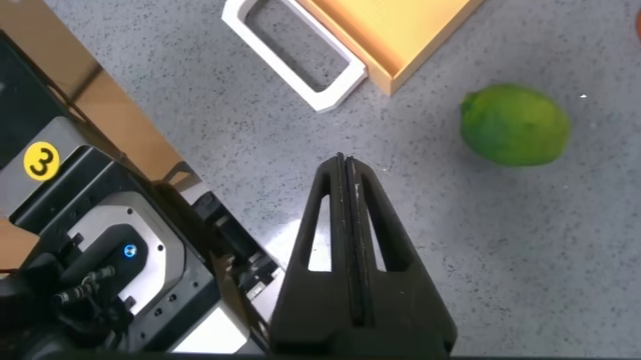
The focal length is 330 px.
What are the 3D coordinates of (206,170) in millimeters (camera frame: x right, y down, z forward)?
(-119, -14, 348)

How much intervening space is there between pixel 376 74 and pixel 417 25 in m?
0.07

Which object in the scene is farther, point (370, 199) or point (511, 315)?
point (511, 315)

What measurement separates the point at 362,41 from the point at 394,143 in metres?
0.10

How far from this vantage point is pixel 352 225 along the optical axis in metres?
0.09

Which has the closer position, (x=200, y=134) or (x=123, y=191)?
(x=200, y=134)

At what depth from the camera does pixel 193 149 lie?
35.0cm

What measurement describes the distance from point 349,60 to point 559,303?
29.1cm

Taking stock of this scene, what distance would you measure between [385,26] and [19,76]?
0.46 metres

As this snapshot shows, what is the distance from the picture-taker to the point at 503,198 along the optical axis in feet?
0.98

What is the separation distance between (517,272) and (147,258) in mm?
402

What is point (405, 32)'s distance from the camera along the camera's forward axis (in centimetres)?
31.1

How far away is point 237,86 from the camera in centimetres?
34.1

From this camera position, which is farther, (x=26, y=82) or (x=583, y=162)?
(x=26, y=82)

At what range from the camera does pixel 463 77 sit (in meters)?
0.30

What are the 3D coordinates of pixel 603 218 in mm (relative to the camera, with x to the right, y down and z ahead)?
(252, 31, 284)

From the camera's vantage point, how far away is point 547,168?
29.1 centimetres

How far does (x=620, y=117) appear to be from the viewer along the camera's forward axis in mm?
282

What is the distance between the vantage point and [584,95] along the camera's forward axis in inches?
11.27

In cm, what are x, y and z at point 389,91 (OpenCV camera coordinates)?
(6.6, -8.5, 30.0)

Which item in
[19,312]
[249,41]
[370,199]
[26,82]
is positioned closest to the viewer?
[370,199]

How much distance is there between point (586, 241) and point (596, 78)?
0.476 ft

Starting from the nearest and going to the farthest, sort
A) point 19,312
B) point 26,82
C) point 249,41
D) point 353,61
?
point 353,61 < point 249,41 < point 19,312 < point 26,82
